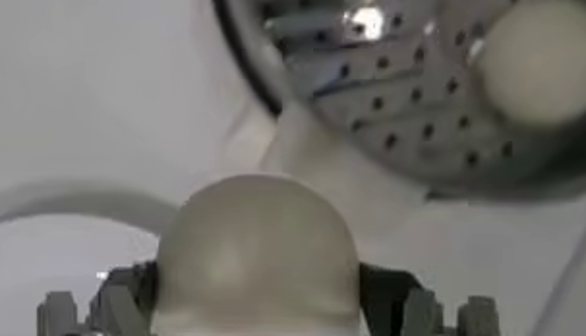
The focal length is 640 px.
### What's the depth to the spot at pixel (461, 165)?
about 40.0 cm

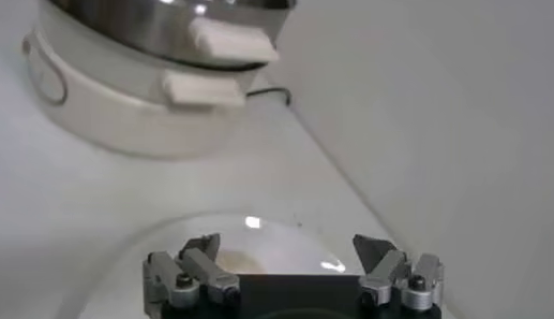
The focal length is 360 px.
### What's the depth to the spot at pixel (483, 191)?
about 45.8 cm

